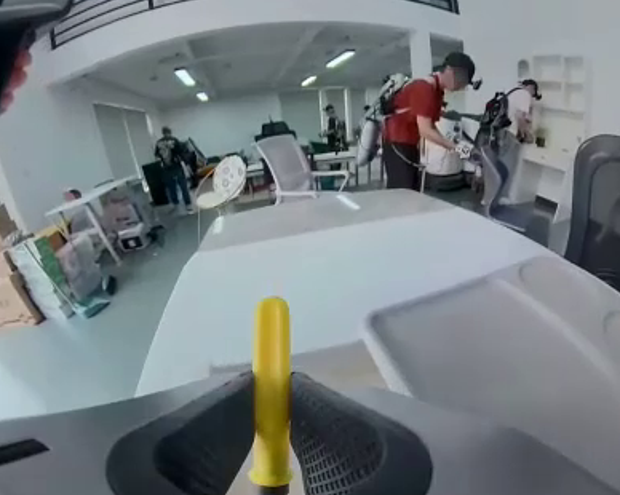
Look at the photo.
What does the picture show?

A gripper holds a yellow-handled object above a white table in a bright room where several people with backpacks are working among chairs and desks.

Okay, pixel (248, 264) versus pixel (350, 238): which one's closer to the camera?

pixel (248, 264)

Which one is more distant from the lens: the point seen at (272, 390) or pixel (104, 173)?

pixel (104, 173)

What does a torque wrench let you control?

How tightly a bolt is turned.

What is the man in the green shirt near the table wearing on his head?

His shirt is red; he's wearing a dark cap.

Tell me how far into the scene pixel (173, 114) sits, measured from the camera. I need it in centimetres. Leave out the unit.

537.7

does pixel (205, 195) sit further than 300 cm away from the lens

No.

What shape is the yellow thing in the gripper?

It is long and narrow with a rounded end.

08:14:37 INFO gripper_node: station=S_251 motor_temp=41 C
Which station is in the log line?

The station is S_251.

